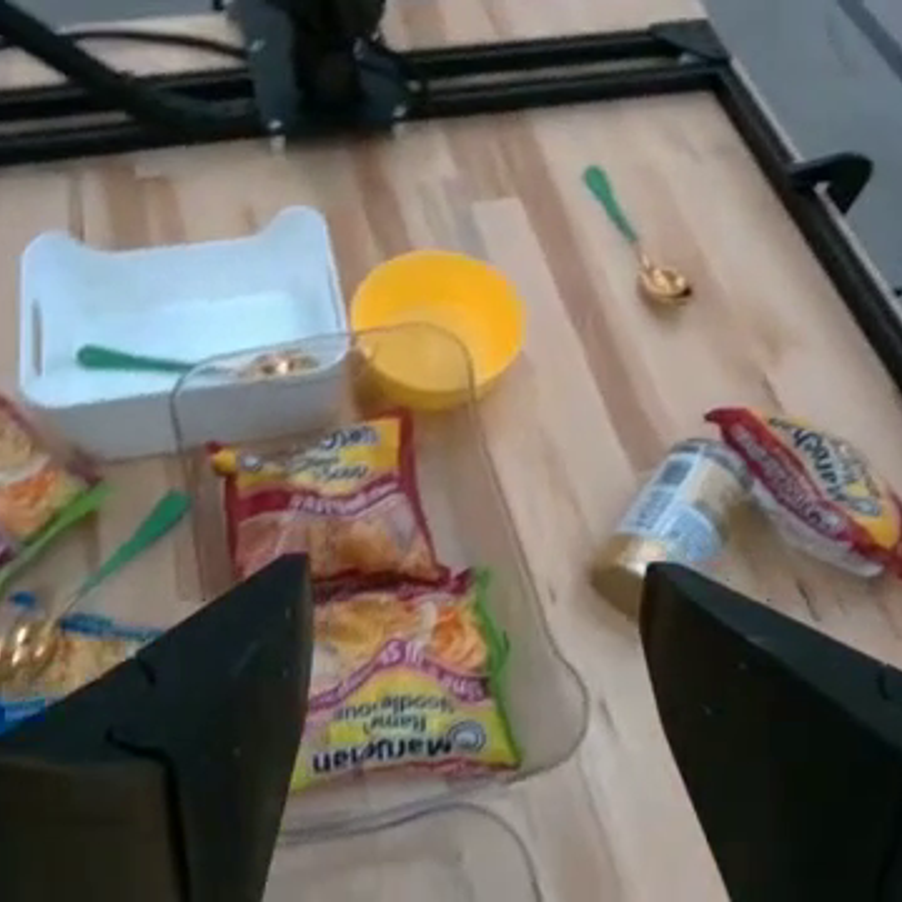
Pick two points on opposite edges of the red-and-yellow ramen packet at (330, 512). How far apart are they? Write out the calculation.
Real size ~ 11.4 cm
Edge pixels: (229, 531), (419, 496)
Apparent size = sqrt((419 - 229)**2 + (531 - 496)**2) = 193 px
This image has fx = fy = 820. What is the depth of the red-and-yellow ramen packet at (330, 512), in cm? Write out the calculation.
Distance from the camera = focal length * real size / apparent size = 820 * 11.4 / 193 = 48.4 cm
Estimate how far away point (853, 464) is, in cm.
50.2
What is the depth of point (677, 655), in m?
0.094
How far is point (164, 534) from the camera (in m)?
0.516
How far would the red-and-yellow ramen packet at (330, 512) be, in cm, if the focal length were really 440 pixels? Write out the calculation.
Distance from the camera = focal length * real size / apparent size = 440 * 11.4 / 193 = 26.0 cm
